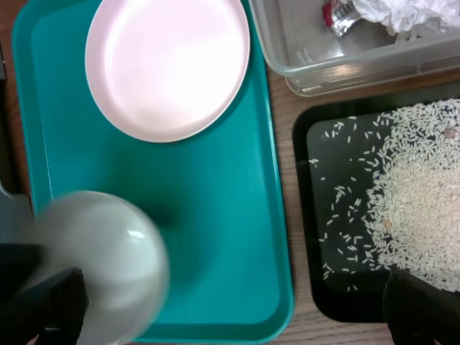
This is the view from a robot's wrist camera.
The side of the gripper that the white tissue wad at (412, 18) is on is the right.
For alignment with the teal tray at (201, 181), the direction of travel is left.
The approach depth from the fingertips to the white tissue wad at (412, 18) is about 17.7 cm.
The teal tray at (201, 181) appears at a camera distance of 33.4 cm.
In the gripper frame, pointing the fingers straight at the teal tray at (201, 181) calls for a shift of 3.6 cm left and 7.8 cm down.
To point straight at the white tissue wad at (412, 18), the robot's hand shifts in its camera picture up.
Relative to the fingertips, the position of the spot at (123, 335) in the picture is lower.
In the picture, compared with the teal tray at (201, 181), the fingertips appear lower.
